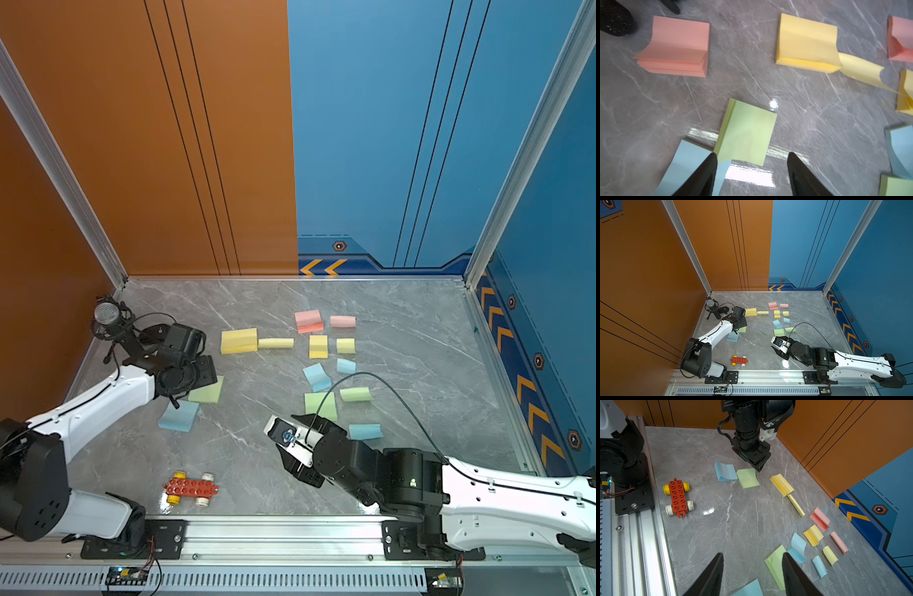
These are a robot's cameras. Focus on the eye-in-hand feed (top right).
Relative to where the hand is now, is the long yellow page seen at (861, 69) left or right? Right.
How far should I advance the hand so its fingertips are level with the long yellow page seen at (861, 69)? About 5.2 inches.
